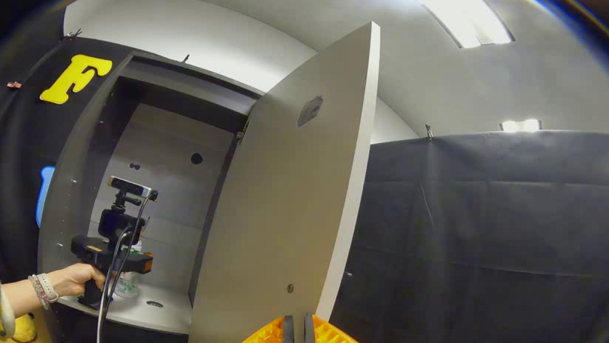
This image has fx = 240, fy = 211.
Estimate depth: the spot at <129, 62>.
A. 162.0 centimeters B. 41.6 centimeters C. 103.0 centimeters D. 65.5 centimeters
B
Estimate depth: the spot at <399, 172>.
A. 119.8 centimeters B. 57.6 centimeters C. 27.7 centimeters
A
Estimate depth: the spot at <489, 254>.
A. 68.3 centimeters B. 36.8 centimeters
A
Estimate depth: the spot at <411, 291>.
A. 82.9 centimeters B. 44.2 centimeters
A
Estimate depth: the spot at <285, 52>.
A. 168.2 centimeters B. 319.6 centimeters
A
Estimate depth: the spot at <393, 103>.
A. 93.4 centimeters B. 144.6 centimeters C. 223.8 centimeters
C
